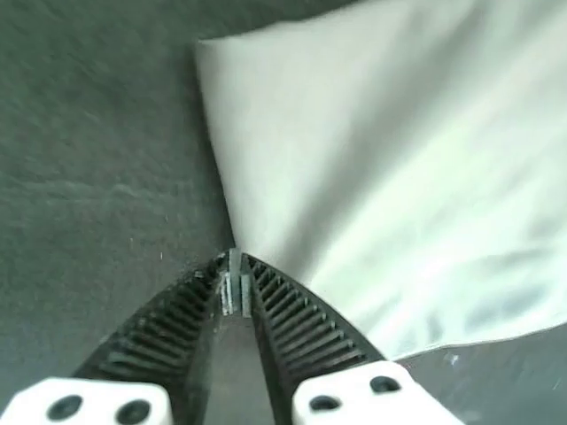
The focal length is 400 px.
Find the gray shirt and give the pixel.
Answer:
(381, 177)

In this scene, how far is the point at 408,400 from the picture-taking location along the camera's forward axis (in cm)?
7.5

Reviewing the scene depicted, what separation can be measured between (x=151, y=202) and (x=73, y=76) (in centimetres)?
6.0

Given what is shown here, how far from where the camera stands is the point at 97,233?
0.187m

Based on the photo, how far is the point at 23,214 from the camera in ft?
0.605

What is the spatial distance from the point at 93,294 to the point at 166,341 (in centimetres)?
12.6

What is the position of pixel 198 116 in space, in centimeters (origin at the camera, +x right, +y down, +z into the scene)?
(-3.5, -3.9, 16.9)

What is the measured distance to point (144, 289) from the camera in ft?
0.648

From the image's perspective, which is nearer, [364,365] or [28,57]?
[364,365]

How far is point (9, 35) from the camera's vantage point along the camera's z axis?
159 mm

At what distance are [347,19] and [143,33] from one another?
7.9 cm

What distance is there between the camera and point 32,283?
0.196 m

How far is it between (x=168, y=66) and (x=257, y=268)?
92mm

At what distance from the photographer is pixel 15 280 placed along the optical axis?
0.642ft

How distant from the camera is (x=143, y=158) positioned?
17.5 centimetres

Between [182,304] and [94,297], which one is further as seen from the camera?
[94,297]

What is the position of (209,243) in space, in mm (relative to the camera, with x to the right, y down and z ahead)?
(-35, 17, 189)

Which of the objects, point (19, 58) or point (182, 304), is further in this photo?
point (19, 58)
